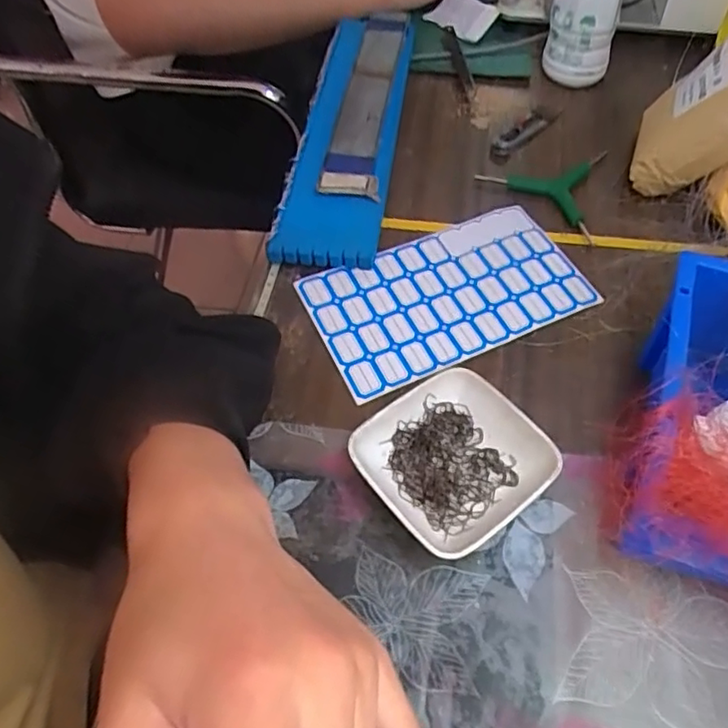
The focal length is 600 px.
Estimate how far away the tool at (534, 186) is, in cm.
52.1
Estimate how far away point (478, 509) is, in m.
0.34
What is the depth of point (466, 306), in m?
0.44
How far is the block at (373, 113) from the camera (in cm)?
53.4
